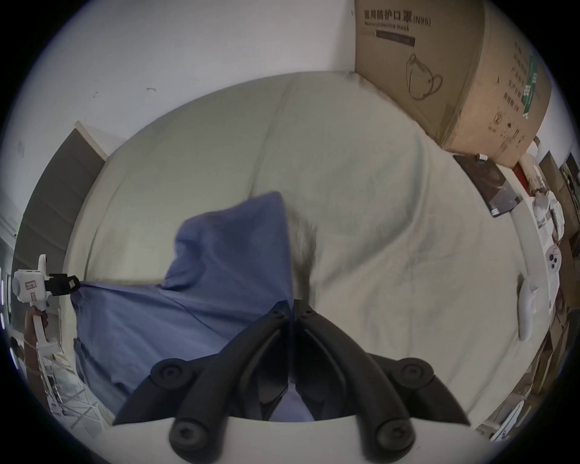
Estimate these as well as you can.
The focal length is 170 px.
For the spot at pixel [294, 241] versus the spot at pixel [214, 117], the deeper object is the spot at pixel [214, 117].
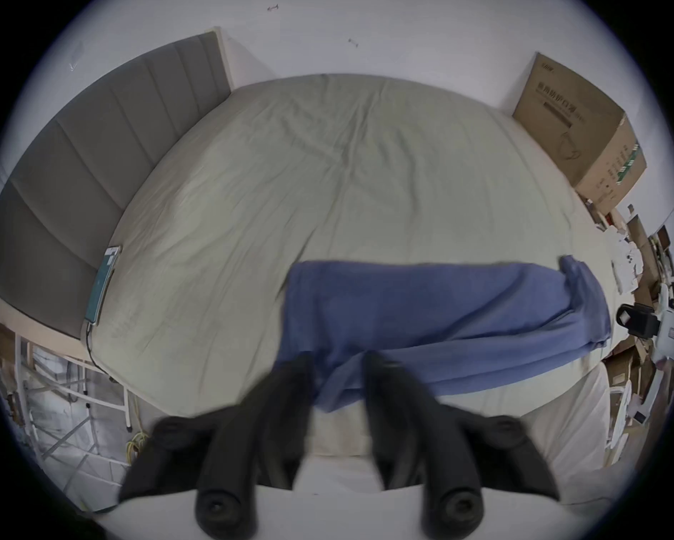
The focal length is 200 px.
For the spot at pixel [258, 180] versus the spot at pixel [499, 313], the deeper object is the spot at pixel [258, 180].
